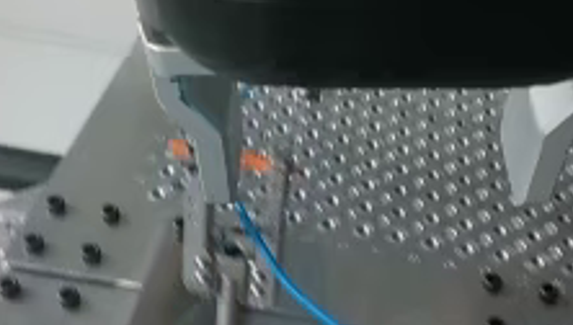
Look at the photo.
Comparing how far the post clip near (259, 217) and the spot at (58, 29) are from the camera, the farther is the spot at (58, 29).
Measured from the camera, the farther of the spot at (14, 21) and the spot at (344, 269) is the spot at (14, 21).
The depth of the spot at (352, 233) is 44.6cm.
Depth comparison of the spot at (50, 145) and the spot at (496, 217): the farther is the spot at (50, 145).
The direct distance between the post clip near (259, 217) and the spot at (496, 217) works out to 14.3cm.
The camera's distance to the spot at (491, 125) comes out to 53.9cm.
